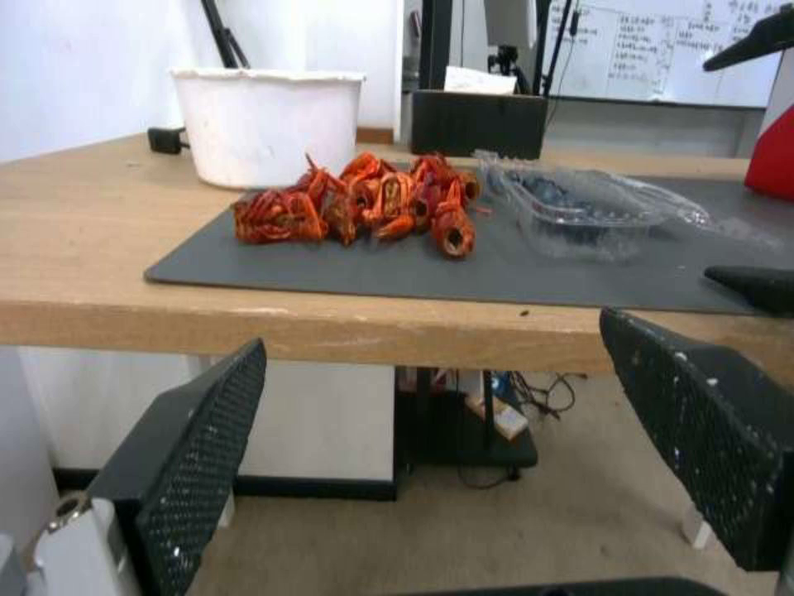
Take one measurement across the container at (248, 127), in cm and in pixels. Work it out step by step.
Physical size ≈ 18.5 cm
Opposite edges: (185, 126), (355, 131)
Size in the image = √((355 - 185)² + (131 - 126)²) = 170 px
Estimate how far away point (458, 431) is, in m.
1.300
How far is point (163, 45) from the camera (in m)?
0.802
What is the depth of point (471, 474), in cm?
127.0
